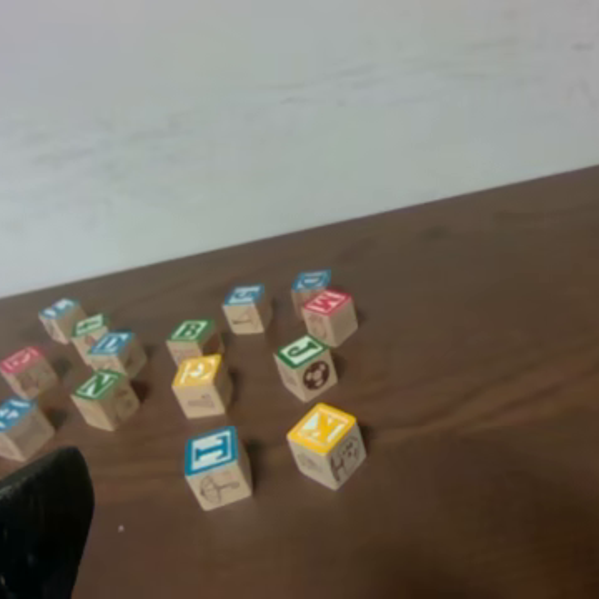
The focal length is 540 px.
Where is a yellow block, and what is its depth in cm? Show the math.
Location: (326, 445)
Edges: (301, 418), (354, 471)
Apparent span = √((354 - 301)² + (471 - 418)²) = 75 px
Physical span ≈ 4.2 cm
Depth = focal length × physical span / apparent span = 540 × 4.2 / 75 = 30.2 cm
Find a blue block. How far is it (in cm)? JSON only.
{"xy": [217, 463], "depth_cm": 29.4}
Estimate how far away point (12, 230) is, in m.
0.602
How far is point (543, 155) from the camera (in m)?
0.613
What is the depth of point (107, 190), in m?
0.588
